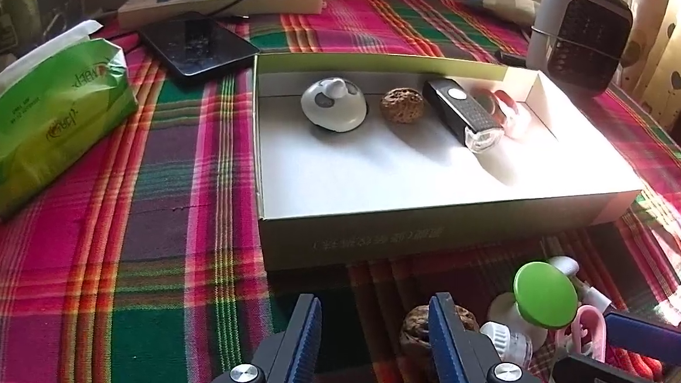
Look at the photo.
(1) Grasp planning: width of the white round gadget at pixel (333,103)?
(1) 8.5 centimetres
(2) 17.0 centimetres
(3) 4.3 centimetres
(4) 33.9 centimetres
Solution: (3) 4.3 centimetres
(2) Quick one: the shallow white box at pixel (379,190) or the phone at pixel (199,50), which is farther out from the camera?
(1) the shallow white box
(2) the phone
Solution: (2) the phone
